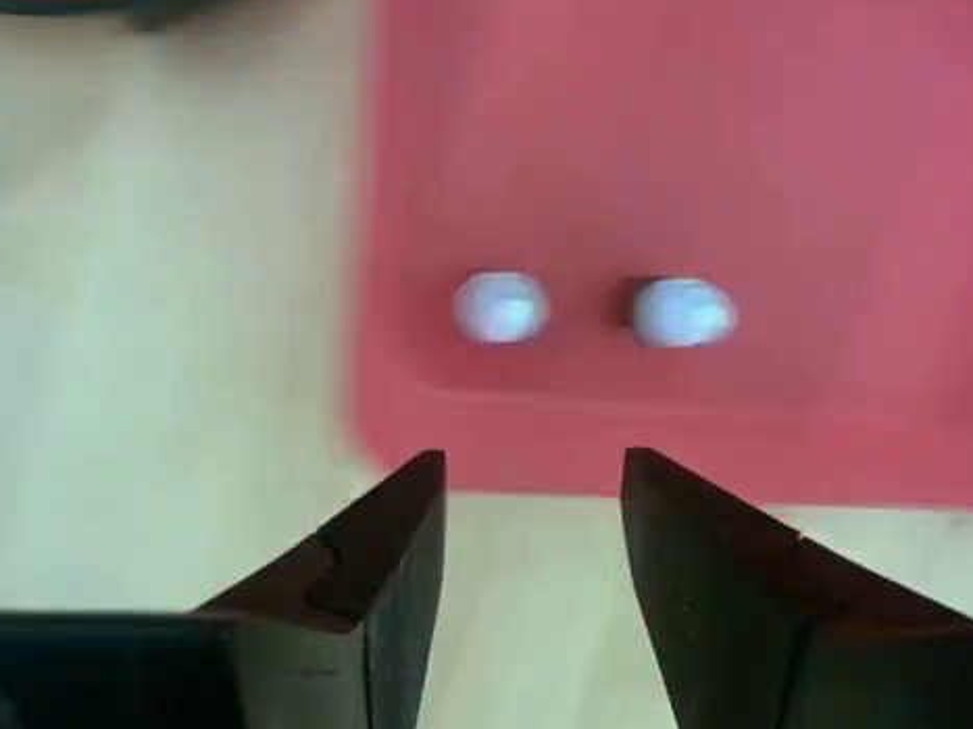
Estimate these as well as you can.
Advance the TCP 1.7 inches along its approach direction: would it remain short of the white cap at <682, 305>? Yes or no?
Yes.

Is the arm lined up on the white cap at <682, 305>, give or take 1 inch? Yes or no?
No.

